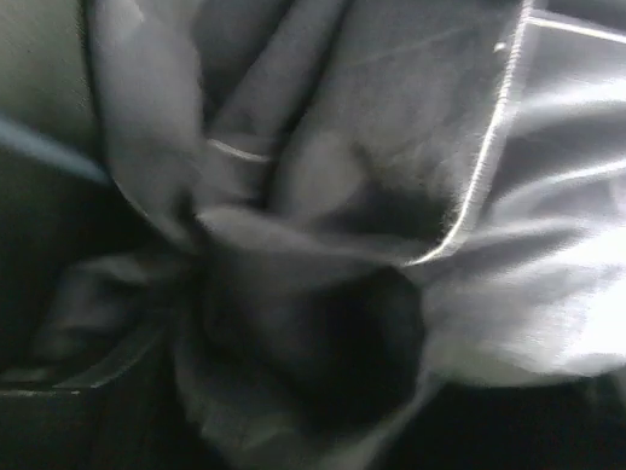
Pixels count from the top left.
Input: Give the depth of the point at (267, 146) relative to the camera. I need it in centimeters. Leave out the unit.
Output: 10.6
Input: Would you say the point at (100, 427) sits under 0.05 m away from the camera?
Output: no
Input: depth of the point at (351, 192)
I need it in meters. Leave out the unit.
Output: 0.105
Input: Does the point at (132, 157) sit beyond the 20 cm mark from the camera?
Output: no
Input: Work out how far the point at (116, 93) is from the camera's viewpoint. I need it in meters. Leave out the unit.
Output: 0.089
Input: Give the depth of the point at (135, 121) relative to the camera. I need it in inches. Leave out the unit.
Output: 3.6
